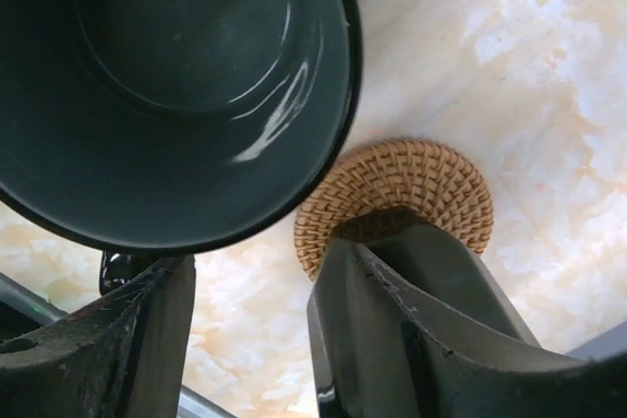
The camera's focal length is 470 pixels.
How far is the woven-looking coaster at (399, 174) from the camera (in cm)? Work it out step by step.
Actual size ≈ 9.2 cm
Opposite edges: (296, 218), (487, 189)
Apparent size = √((487 - 296)² + (218 - 189)²) = 193 px
Depth = focal length · actual size / apparent size = 470 · 9.2 / 193 = 22.4 cm
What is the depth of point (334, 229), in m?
0.22
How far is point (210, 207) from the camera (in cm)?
12.1
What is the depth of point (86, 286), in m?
0.24
